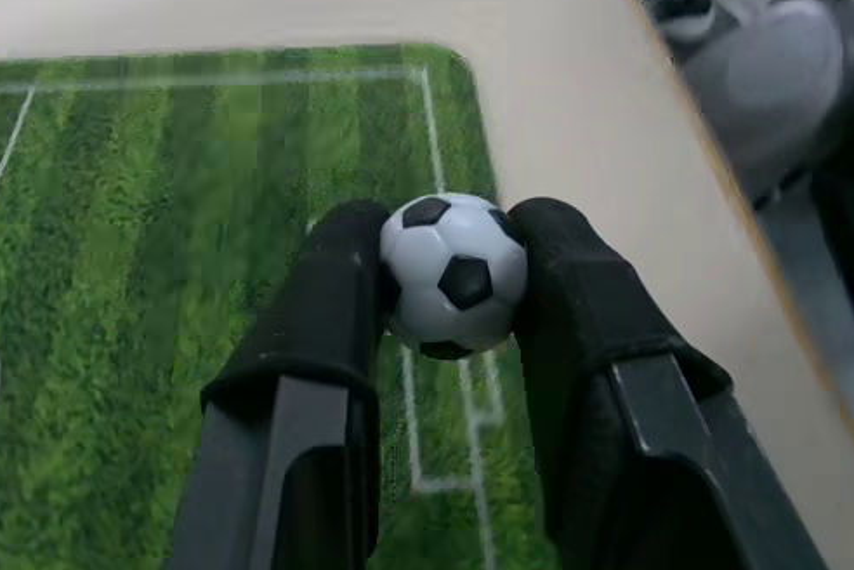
- Width across the soccer ball, please.
- 1.7 centimetres
